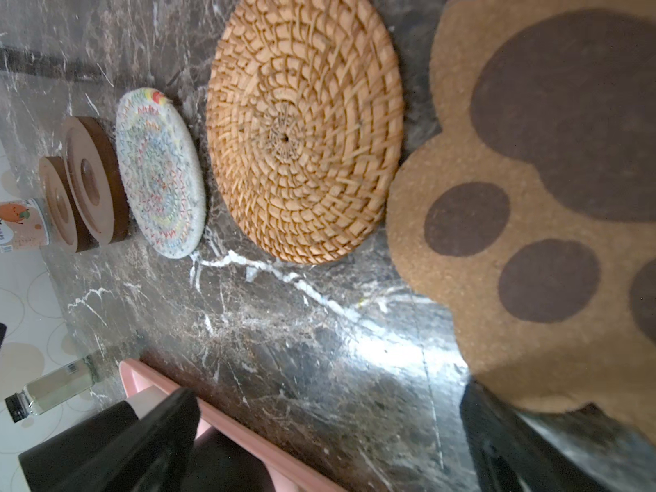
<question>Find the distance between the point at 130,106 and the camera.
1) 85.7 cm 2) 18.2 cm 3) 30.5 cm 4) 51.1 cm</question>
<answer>2</answer>
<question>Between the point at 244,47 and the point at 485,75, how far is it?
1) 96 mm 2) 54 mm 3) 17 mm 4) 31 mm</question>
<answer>1</answer>
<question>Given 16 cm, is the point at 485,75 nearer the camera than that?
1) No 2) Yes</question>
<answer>2</answer>
